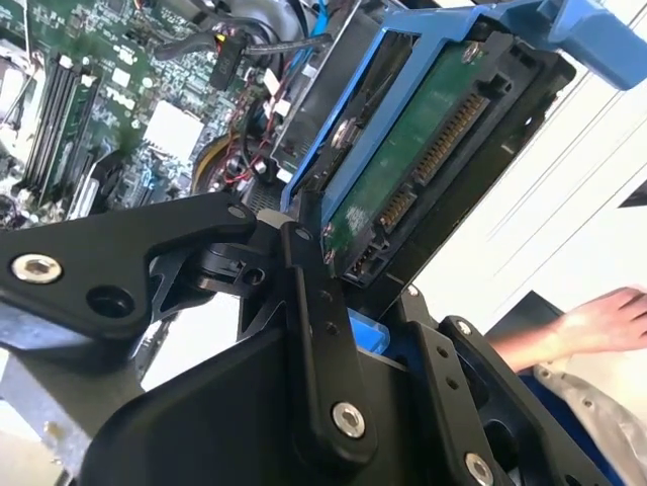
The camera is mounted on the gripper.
[request] How far from the camera would you say the point at (433, 200) is? [cm]
[reply] about 10.4 cm
[request] Estimate the camera's range to the point at (343, 359). [cm]
[reply] about 7.8 cm
[request] In this image, is the point at (495, 48) over 20 cm away from the camera? Write 1 for yes and 0 for no.
[reply] 0
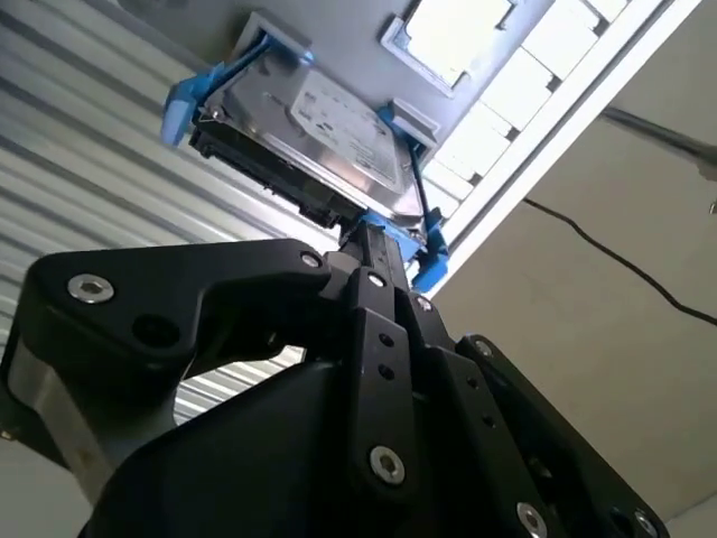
[request] How far from the camera would you say the point at (155, 101) is? [cm]
[reply] about 29.2 cm
[request] Estimate the camera's range to the point at (448, 39). [cm]
[reply] about 25.8 cm
[request] In this image, is the point at (626, 305) over 300 cm away from the camera? Write 1 for yes and 0 for no.
[reply] 0
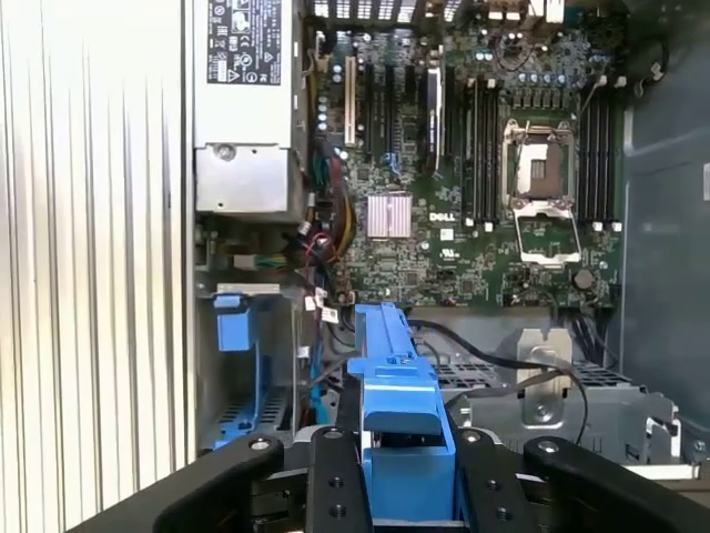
[request] How far from the camera would you say the point at (245, 319) is? [cm]
[reply] about 32.1 cm
[request] Estimate the camera's range to the point at (596, 337). [cm]
[reply] about 49.1 cm
[request] In this image, is the point at (115, 381) over 100 cm away from the camera? Write 1 for yes and 0 for no.
[reply] 0
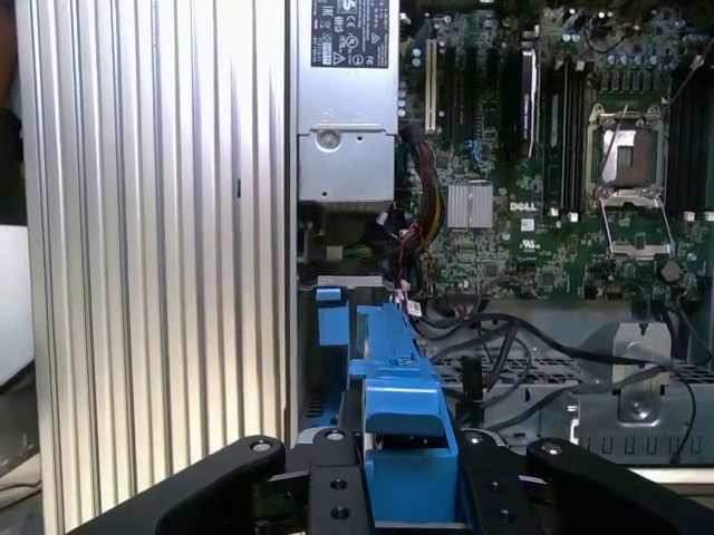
[request] How far from the camera would you say the point at (372, 166) is? [cm]
[reply] about 29.7 cm
[request] Estimate the camera's range to the point at (678, 182). [cm]
[reply] about 44.1 cm
[request] In this image, is the point at (621, 269) over 30 cm away from the camera? Write 1 for yes and 0 for no.
[reply] 1
